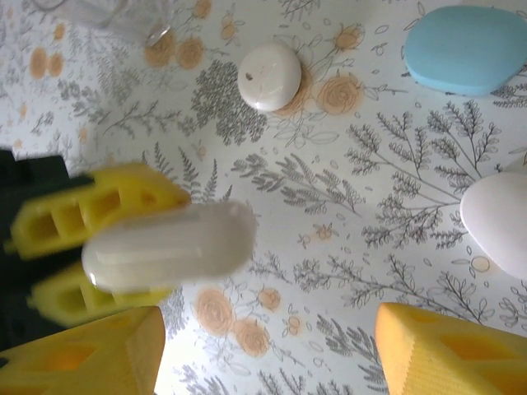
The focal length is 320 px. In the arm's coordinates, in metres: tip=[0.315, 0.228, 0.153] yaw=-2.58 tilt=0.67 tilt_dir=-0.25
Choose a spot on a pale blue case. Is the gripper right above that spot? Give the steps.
Pale blue case: at (468, 49)
Where the gripper would land: (367, 254)
Error right in the picture ≈ 0.060 m
Error up in the picture ≈ 0.114 m
Picture right, in the arm's axes = (cos(yaw), sin(yaw)) = (cos(-2.58), sin(-2.58)) = (-0.846, -0.533)
Picture up, in the arm's axes = (-sin(yaw), cos(yaw)) = (0.533, -0.846)
Move = error right × picture right + error up × picture up = 0.060 × (-0.846, -0.533) + 0.114 × (0.533, -0.846) = (0.010, -0.128) m
New position = tip + move = (0.315, 0.228) + (0.010, -0.128) = (0.325, 0.100) m
Length of the move = √(0.010² + (-0.128)²) = 0.128 m
Lined up (within 0.02 m)? 0.128 ≥ 0.02, so no
